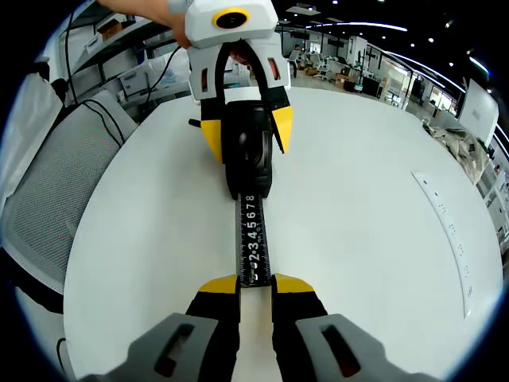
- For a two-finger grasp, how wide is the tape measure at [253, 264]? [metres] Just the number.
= 0.024
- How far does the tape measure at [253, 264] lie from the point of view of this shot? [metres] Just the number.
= 0.119
